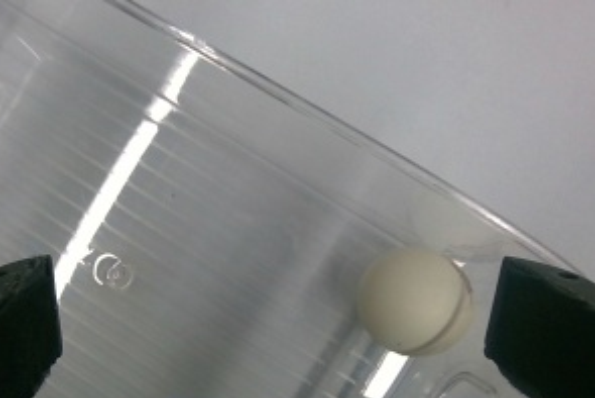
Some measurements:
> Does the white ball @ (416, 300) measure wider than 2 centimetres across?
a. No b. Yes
b.
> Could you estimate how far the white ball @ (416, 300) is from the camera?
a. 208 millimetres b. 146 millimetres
b.
